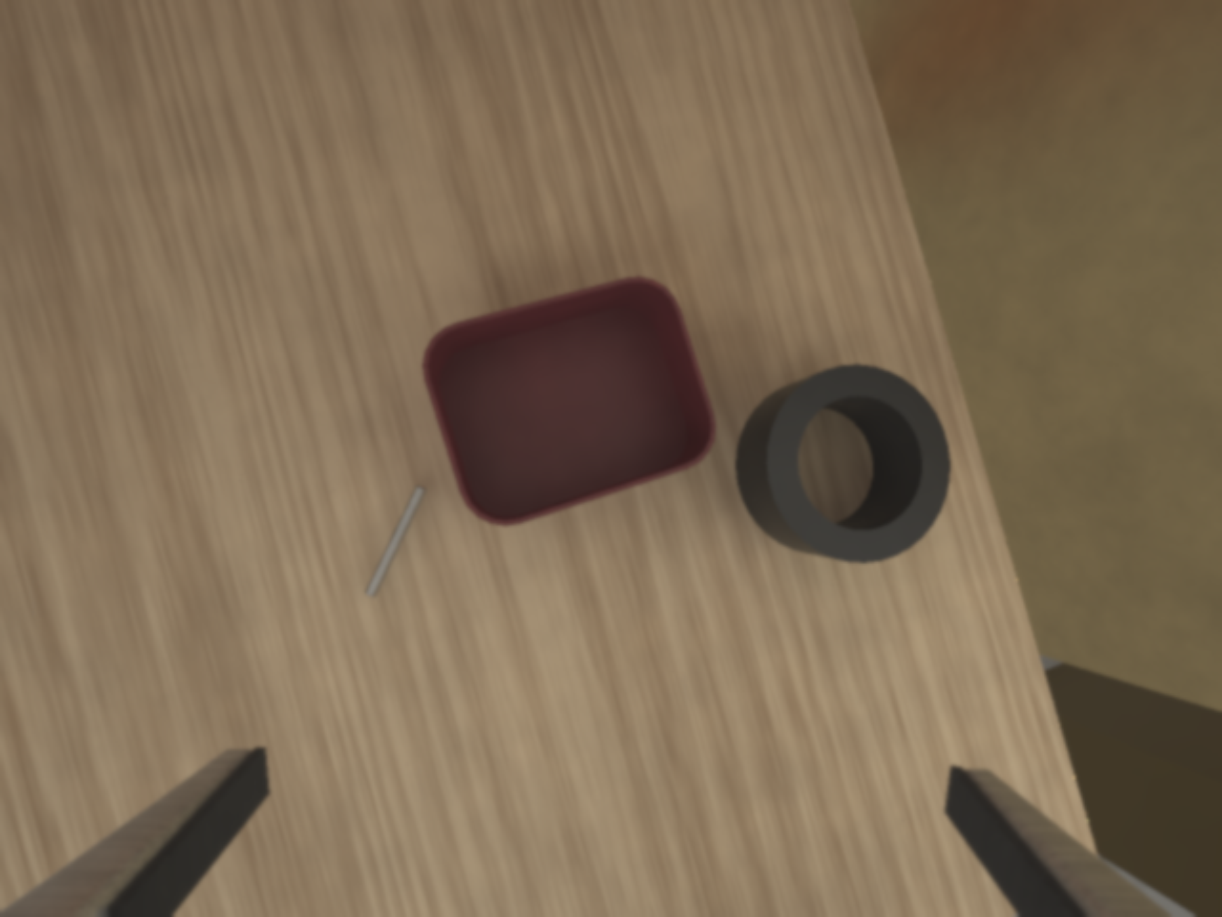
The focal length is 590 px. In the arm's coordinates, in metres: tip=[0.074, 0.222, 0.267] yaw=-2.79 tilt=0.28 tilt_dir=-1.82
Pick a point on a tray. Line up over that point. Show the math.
Tray: at (568, 400)
Going straight down, the gripper lands at: (540, 570)
Gap right in the picture ≈ 0.013 m
Gap up in the picture ≈ 0.101 m
Picture right, in the arm's axes = (cos(yaw), sin(yaw)) = (cos(-2.79), sin(-2.79)) = (-0.939, -0.344)
Picture up, in the arm's axes = (-sin(yaw), cos(yaw)) = (0.344, -0.939)
Move = gap right * picture right + gap up * picture up = 0.013 * (-0.939, -0.344) + 0.101 * (0.344, -0.939) = (0.023, -0.099) m
Goal = tip + move = (0.074, 0.222) + (0.023, -0.099) = (0.097, 0.123) m
Distance to move = sqrt(0.023^2 + (-0.099)^2) = 0.102 m
Lined up before the move (within 0.02 m)? 0.102 >= 0.02, so no
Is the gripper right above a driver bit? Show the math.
Driver bit: at (396, 541)
Going straight down, the gripper lands at: (540, 570)
Gap right in the picture ≈ -0.081 m
Gap up in the picture ≈ 0.016 m
Picture right, in the arm's axes = (cos(yaw), sin(yaw)) = (cos(-2.79), sin(-2.79)) = (-0.939, -0.344)
Picture up, in the arm's axes = (-sin(yaw), cos(yaw)) = (0.344, -0.939)
Move = gap right * picture right + gap up * picture up = -0.081 * (-0.939, -0.344) + 0.016 * (0.344, -0.939) = (0.082, 0.013) m
Goal = tip + move = (0.074, 0.222) + (0.082, 0.013) = (0.156, 0.235) m
Distance to move = sqrt(0.082^2 + 0.013^2) = 0.083 m
Lined up (within 0.02 m)? 0.083 >= 0.02, so no
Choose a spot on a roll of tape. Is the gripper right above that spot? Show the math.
Roll of tape: at (894, 453)
Going straight down, the gripper lands at: (540, 570)
Gap right in the picture ≈ 0.213 m
Gap up in the picture ≈ 0.074 m
Picture right, in the arm's axes = (cos(yaw), sin(yaw)) = (cos(-2.79), sin(-2.79)) = (-0.939, -0.344)
Picture up, in the arm's axes = (-sin(yaw), cos(yaw)) = (0.344, -0.939)
Move = gap right * picture right + gap up * picture up = 0.213 * (-0.939, -0.344) + 0.074 * (0.344, -0.939) = (-0.175, -0.143) m
Goal = tip + move = (0.074, 0.222) + (-0.175, -0.143) = (-0.101, 0.079) m
Distance to move = sqrt((-0.175)^2 + (-0.143)^2) = 0.226 m
Lined up (within 0.02 m)? 0.226 >= 0.02, so no
